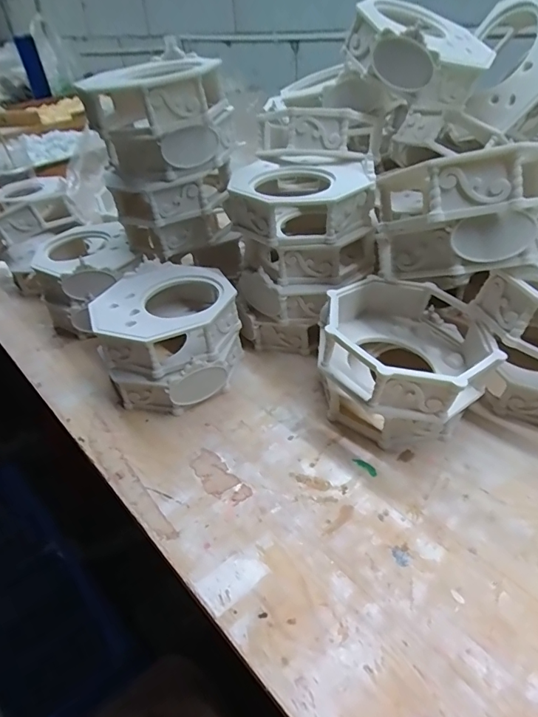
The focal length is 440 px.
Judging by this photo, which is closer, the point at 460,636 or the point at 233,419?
the point at 460,636

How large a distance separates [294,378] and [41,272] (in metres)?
0.278

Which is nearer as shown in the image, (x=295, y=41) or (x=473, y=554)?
(x=473, y=554)

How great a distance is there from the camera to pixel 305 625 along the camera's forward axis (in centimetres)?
23.6

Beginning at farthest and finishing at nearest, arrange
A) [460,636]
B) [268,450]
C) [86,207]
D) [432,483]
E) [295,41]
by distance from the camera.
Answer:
[295,41], [86,207], [268,450], [432,483], [460,636]

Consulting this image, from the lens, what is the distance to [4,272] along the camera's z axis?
58.6 centimetres

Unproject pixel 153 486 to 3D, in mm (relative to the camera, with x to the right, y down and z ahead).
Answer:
(-83, 92, 312)

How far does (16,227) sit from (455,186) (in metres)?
0.500

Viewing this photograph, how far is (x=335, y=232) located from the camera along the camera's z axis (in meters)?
0.341

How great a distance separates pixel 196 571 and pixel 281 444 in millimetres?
108

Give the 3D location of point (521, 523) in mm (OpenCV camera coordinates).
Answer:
(155, 102, 269)

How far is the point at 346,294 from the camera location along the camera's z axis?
0.328 meters

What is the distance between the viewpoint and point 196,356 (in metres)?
0.352

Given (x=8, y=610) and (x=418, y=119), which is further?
(x=8, y=610)

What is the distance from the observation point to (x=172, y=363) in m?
0.350

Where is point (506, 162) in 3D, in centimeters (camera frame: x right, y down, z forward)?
(13.6, -11.2, 25.0)

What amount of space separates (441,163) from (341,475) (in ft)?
0.688

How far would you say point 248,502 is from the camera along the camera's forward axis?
296 mm

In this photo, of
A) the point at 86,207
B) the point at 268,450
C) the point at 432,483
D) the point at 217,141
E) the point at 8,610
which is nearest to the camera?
the point at 432,483

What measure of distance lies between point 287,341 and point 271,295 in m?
0.055

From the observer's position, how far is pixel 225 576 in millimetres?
260

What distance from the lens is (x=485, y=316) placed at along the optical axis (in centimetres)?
30.7

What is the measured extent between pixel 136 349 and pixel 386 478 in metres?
0.206
